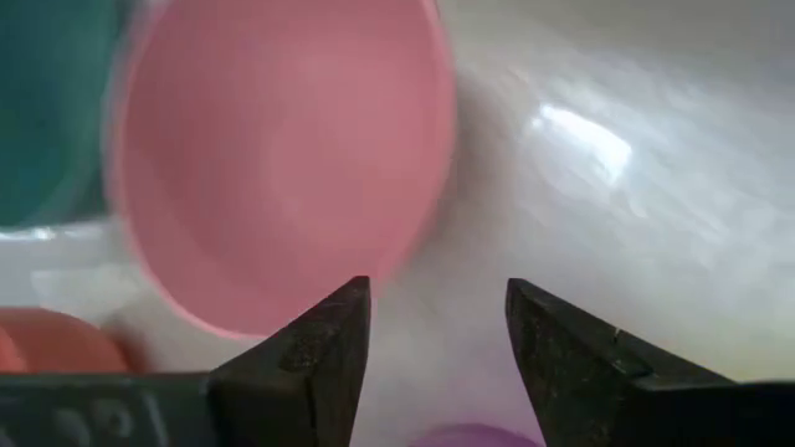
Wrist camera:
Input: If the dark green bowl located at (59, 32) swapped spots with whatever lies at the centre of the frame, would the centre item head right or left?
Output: left
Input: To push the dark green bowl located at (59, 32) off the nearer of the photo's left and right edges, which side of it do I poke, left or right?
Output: right
